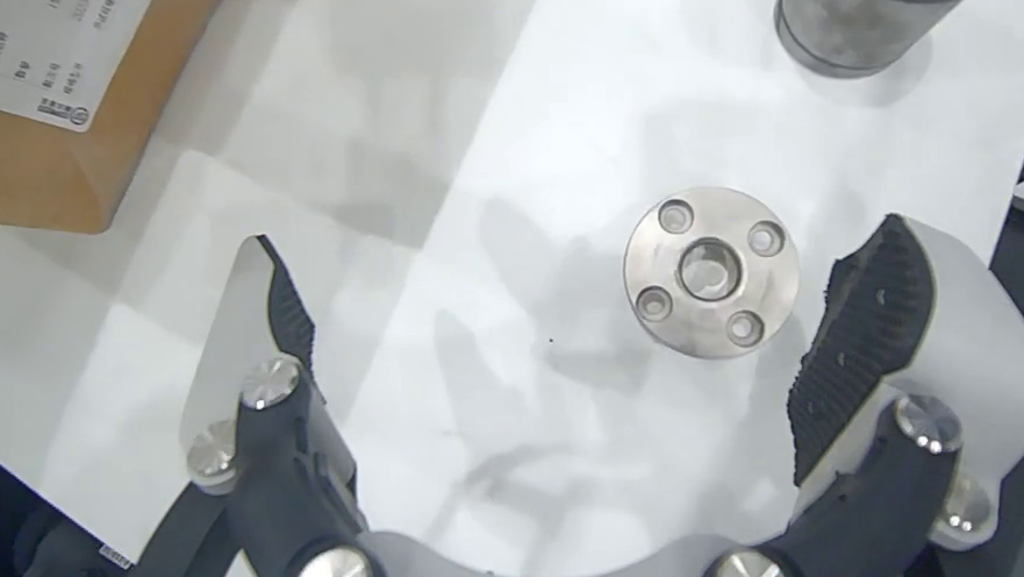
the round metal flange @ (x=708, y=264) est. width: 0.060 metres
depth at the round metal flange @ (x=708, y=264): 0.196 metres
